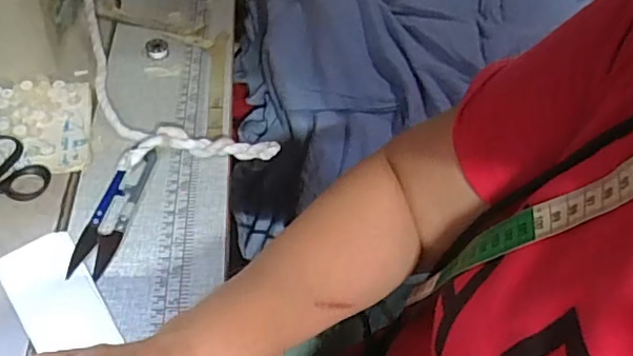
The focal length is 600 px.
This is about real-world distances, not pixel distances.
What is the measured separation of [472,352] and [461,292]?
1.34 inches

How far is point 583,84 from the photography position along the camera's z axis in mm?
287

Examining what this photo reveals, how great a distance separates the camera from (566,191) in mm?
285

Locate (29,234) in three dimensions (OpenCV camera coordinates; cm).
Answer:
(-20.2, 4.0, 42.0)

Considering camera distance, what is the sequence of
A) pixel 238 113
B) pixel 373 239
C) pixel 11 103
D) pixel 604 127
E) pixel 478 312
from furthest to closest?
pixel 238 113, pixel 11 103, pixel 373 239, pixel 478 312, pixel 604 127

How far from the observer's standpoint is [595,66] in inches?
11.07

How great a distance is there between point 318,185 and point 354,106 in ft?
0.306

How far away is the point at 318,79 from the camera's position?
626 mm

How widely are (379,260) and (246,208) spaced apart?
42.9 cm

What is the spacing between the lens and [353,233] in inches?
14.31

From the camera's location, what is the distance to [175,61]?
1.830ft

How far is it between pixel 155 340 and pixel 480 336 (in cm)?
16.4

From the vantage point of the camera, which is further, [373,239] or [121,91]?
[121,91]

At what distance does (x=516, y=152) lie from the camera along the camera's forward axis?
31.8 cm

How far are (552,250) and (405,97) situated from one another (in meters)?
0.359

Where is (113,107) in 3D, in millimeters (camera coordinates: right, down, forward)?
(-169, -58, 494)

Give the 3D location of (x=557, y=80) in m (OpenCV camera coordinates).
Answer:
(0.122, -0.049, 0.302)

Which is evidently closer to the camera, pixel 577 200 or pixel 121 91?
pixel 577 200

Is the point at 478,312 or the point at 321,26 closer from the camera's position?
the point at 478,312

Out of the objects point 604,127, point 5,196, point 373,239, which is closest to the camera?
point 604,127

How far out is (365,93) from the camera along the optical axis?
24.52 inches

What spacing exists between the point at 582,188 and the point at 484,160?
0.214 feet

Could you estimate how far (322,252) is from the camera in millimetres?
353
